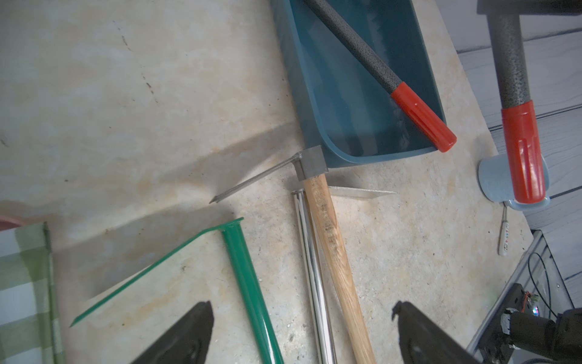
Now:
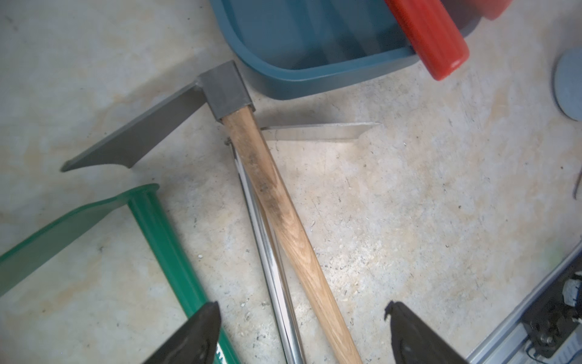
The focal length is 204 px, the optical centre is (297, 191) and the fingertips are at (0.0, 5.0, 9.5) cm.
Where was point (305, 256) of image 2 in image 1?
[349, 281]
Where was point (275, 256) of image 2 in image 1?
[321, 282]
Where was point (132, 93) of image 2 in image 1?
[226, 148]
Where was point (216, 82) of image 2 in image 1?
[310, 156]
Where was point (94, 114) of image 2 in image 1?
[197, 159]
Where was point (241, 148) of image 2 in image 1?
[317, 199]
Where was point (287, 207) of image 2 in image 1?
[341, 243]
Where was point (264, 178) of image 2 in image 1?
[329, 221]
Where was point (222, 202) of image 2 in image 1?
[280, 236]
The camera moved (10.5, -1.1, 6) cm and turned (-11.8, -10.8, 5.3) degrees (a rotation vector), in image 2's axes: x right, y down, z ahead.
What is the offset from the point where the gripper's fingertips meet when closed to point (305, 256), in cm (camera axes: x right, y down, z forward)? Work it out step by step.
Same point in image 1: (349, 281)
Lens distortion: small
Corrected for the turn = (349, 281) rotated by (11.8, 10.8, -5.3) degrees = (394, 232)
Parallax in x = 394 - 305 = 89 px
Pixels from centre = 394 - 297 = 97 px
Depth = (focal length * move right - pixels from centre * move ahead) / parallax = (204 * 10.5 - 97 * 6) / 89 = (2142 - 582) / 89 = 1560 / 89 = 17.5 cm
Right of the camera ≈ 0.7 cm
Down from the camera ≈ 5.2 cm
From the fingertips = (right, down, depth) - fingertips = (0.7, 5.2, 17.5) - (0.0, 5.0, 9.5) = (0.7, 0.2, 8.0) cm
If I closed now, would that point be between the fingertips? no
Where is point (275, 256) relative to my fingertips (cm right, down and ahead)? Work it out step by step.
Same point in image 1: (321, 282)
Lens distortion: small
Corrected for the turn = (321, 282) rotated by (11.8, 10.8, -5.3) degrees = (365, 234)
Parallax in x = 365 - 275 = 90 px
Pixels from centre = 365 - 297 = 68 px
Depth = (focal length * move right - pixels from centre * move ahead) / parallax = (204 * 10.5 - 68 * 6) / 90 = (2142 - 408) / 90 = 1734 / 90 = 19.3 cm
Right of the camera ≈ -2.1 cm
Down from the camera ≈ 5.8 cm
From the fingertips = (right, down, depth) - fingertips = (-2.1, 5.8, 19.3) - (0.0, 5.0, 9.5) = (-2.1, 0.8, 9.8) cm
If I closed now, would that point be between the fingertips? no
